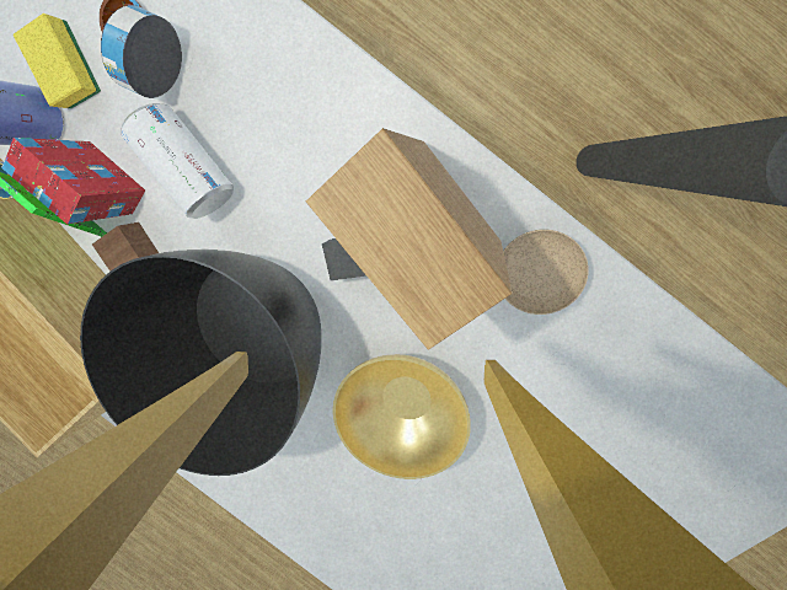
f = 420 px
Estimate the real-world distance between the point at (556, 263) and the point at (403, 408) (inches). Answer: 10.9 in
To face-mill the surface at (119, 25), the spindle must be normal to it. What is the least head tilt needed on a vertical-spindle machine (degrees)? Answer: 28 degrees
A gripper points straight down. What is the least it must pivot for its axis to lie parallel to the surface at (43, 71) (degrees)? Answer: 90 degrees
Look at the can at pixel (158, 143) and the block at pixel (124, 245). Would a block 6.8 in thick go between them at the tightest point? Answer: no
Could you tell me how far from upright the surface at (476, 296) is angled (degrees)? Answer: 90 degrees
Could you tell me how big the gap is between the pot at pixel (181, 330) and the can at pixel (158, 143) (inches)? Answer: 1.7 in
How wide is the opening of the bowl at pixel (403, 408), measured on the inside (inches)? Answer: 6.6 in
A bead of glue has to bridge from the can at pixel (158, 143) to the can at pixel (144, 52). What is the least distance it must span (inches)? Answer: 0.3 in
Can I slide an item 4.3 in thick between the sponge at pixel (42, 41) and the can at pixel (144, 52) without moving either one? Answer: no
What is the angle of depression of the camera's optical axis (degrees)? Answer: 69 degrees
